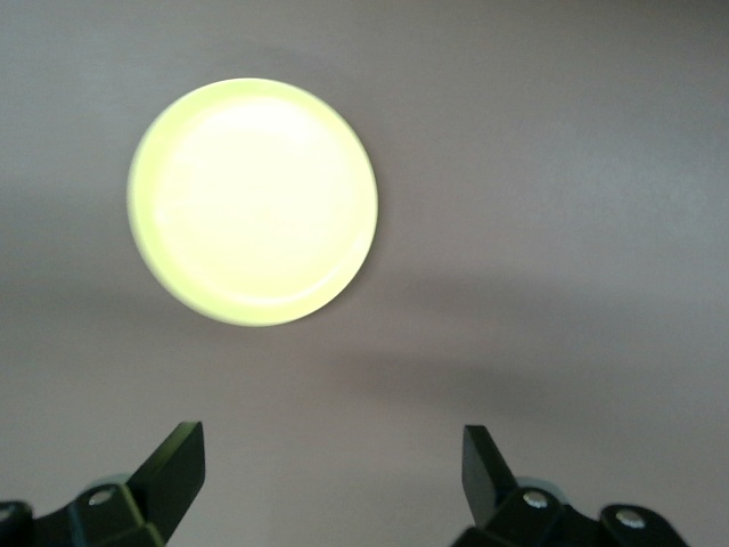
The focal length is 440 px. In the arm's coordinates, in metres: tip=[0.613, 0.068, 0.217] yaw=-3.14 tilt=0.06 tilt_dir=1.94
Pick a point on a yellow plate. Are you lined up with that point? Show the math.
Yellow plate: at (252, 196)
Where the gripper would land: (346, 304)
Offset right in the picture ≈ -0.073 m
Offset up in the picture ≈ 0.090 m
Picture right, in the arm's axes = (cos(yaw), sin(yaw)) = (cos(-3.14), sin(-3.14)) = (-1.000, -0.002)
Picture up, in the arm's axes = (-sin(yaw), cos(yaw)) = (0.002, -1.000)
Move = offset right × picture right + offset up × picture up = -0.073 × (-1.000, -0.002) + 0.090 × (0.002, -1.000) = (0.073, -0.090) m
Goal = tip + move = (0.613, 0.068) + (0.073, -0.090) = (0.686, -0.022) m
Distance to move = √(0.073² + (-0.090)²) = 0.116 m
Lined up (within 0.02 m)? 0.116 ≥ 0.02, so no
